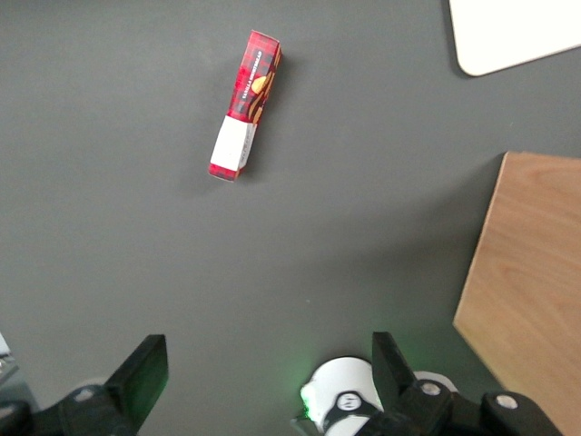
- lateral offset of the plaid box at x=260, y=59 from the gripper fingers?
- 31 millimeters to the left
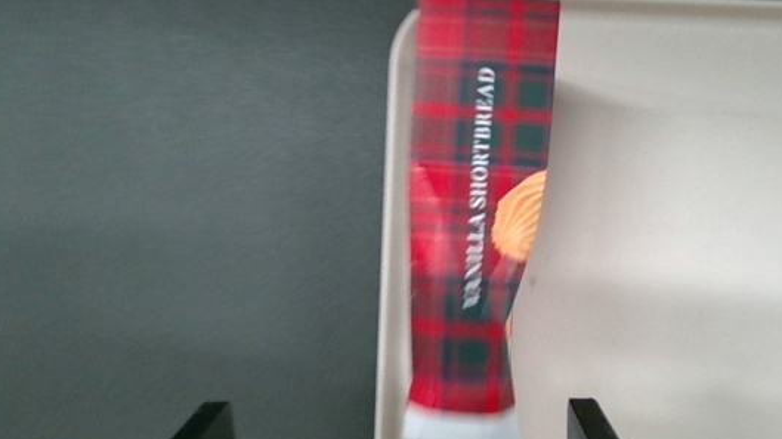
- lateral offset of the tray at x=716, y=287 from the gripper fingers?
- 139 millimeters to the right
